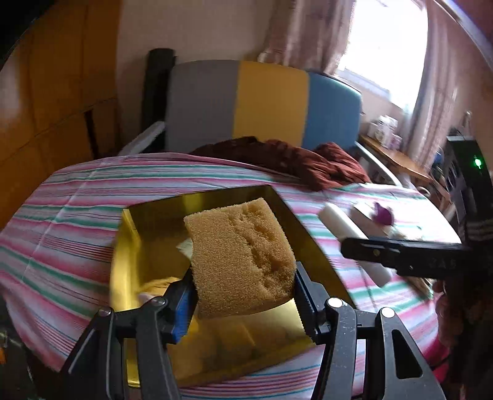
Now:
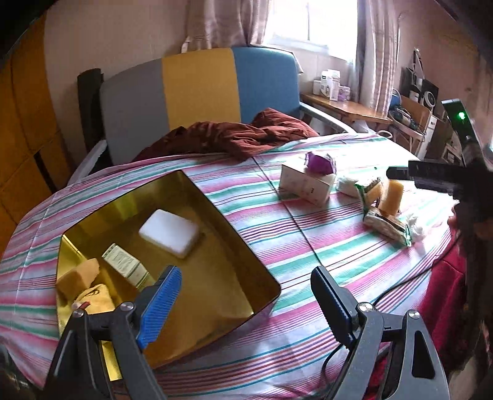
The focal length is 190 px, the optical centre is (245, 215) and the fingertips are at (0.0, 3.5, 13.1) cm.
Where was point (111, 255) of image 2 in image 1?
[190, 250]
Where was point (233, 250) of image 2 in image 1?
[309, 273]
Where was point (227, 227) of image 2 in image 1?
[314, 251]
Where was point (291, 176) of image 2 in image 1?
[357, 218]
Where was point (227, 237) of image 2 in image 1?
[310, 259]
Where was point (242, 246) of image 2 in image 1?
[328, 272]
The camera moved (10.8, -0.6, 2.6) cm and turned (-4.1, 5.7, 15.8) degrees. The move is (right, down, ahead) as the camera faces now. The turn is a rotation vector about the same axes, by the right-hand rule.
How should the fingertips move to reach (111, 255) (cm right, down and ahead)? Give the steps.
Same point in image 1: (190, 250)
Lens distortion: too large to triangulate
Depth by eye ≈ 22.1 cm
Right of the camera ≈ -19.5 cm
Down from the camera ≈ 5.9 cm
From the fingertips = (right, down, depth) - fingertips = (-19.5, 5.9, 22.1) - (0.0, 3.5, 13.1) = (-19.5, 2.4, 9.0) cm
If I closed now, would that point be between the fingertips? no
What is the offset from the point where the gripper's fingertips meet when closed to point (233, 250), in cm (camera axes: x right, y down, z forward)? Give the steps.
Same point in image 1: (309, 273)
Lens distortion: too large to triangulate
Depth by eye ≈ 25.9 cm
Right of the camera = (x - centre x) * depth / focal length = (233 - 245) * 25.9 / 190 = -1.6 cm
Down from the camera = (y - centre y) * depth / focal length = (250 - 215) * 25.9 / 190 = 4.8 cm
From the fingertips = (right, down, depth) - fingertips = (-1.6, 4.8, 25.9) - (0.0, 3.5, 13.1) = (-1.6, 1.3, 12.8) cm
If I closed now, would that point be between the fingertips? no
